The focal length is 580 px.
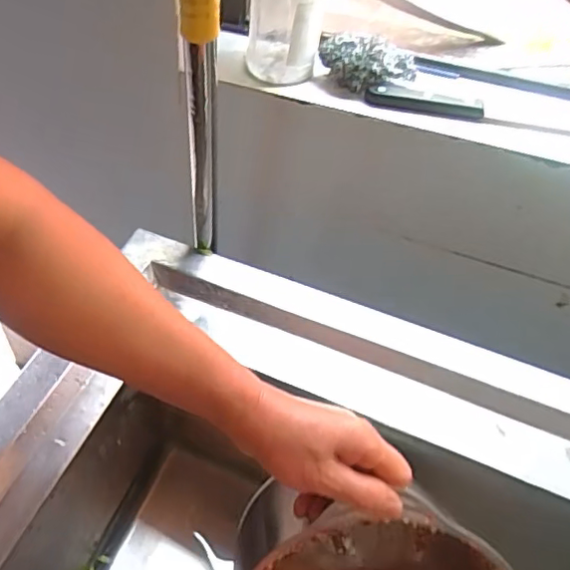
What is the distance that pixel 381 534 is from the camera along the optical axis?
0.573 meters

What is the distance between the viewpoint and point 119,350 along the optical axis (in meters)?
0.346

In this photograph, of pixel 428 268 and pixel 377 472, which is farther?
pixel 428 268

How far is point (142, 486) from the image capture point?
68.6cm

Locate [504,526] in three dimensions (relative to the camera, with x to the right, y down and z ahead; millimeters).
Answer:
(190, 214, 564)

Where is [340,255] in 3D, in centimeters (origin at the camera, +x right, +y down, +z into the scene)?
(6.2, -3.7, 72.0)

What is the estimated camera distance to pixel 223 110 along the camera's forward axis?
2.071ft

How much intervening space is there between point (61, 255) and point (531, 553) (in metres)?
0.493

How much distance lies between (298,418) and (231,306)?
0.213 meters

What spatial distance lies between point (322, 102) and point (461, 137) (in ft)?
0.453

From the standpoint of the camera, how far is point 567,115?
1.942ft

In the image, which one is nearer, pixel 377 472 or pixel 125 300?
pixel 125 300

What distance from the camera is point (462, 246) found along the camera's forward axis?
655mm

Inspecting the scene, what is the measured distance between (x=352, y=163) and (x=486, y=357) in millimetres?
235

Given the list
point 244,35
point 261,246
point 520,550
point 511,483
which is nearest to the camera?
point 511,483

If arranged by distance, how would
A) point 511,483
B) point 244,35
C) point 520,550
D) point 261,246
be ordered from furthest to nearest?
1. point 261,246
2. point 244,35
3. point 520,550
4. point 511,483

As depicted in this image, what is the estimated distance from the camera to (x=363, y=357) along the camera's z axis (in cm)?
55.5

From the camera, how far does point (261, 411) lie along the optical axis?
1.220 feet

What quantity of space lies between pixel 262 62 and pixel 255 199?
167 mm

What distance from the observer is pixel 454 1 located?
2.517ft

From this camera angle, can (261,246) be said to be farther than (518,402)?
Yes

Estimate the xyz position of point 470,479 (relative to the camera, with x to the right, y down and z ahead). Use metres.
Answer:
(0.151, 0.162, 0.525)

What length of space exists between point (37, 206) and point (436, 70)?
0.469m
